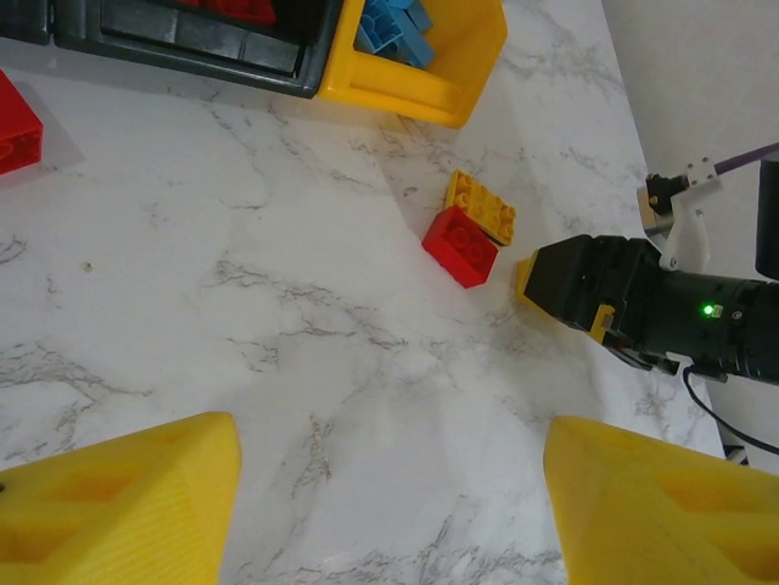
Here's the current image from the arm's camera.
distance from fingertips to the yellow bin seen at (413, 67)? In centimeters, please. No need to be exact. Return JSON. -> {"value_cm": 28}
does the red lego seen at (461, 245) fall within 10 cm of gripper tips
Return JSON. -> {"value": false}
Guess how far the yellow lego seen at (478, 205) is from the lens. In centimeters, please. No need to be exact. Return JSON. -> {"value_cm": 34}
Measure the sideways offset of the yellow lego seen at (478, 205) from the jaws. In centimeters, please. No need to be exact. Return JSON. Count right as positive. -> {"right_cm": 6}
